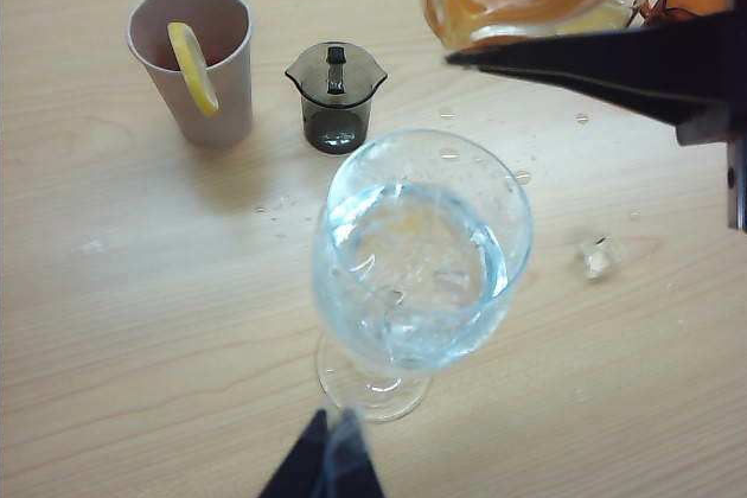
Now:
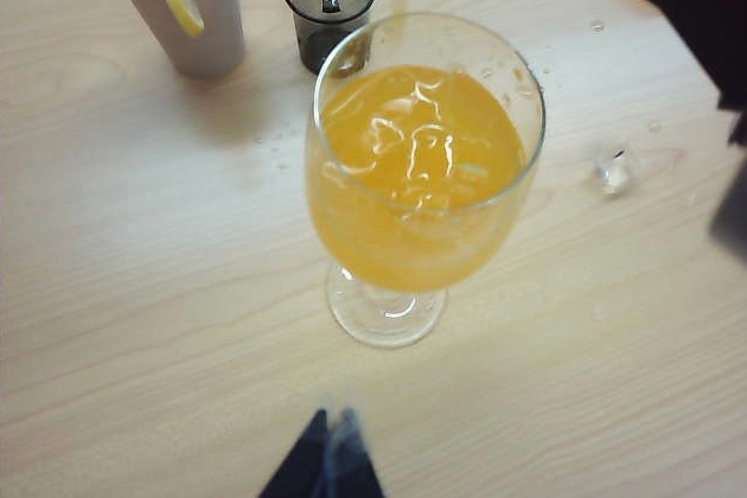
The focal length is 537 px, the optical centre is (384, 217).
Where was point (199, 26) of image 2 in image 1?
[214, 107]
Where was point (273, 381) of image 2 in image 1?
[257, 451]
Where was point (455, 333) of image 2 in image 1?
[440, 410]
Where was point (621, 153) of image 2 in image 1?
[603, 240]
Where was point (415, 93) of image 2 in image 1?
moved
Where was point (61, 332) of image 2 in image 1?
[49, 391]
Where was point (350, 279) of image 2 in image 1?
[339, 351]
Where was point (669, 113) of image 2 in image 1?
[647, 203]
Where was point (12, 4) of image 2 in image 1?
[33, 67]
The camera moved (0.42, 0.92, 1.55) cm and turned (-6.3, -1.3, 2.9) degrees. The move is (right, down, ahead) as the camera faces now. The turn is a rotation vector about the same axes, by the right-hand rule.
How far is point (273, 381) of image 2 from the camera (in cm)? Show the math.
In image 1: (257, 451)
Lens distortion: small
With the camera's turn undone = (257, 451) rotated by (6.3, 1.3, -2.9) degrees = (285, 388)
Disparity in x = 285 − 273 = 12 px
Pixels from centre = 285 − 384 = -99 px
Depth = (focal length × move right − pixels from centre × move ahead) ÷ disparity = (537 × 0.42 − (-99) × 1.55) ÷ 12 = (225.54 − (-153.45)) ÷ 12 = 378.99 ÷ 12 = 31.6 cm
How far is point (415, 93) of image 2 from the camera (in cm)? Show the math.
In image 1: it moved, so can't triangulate
Depth by eye ≈ 18.1 cm
